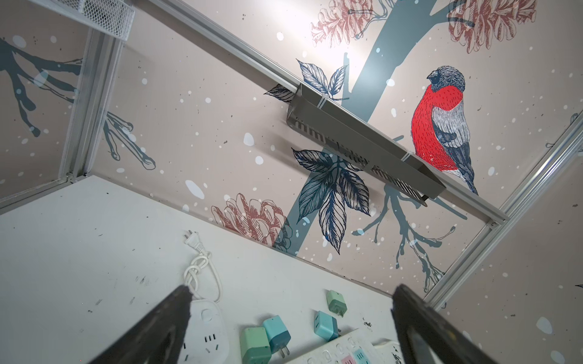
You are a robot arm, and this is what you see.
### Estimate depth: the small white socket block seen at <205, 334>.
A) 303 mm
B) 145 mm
A) 303 mm

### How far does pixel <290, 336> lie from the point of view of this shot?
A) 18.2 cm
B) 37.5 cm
B) 37.5 cm

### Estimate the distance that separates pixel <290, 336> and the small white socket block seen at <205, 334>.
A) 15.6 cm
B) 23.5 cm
A) 15.6 cm

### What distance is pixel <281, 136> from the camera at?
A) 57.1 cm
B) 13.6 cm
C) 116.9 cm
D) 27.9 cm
A) 57.1 cm

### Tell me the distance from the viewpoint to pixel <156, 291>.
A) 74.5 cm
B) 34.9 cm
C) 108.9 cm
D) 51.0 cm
B) 34.9 cm

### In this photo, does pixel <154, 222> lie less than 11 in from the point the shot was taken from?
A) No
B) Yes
A) No

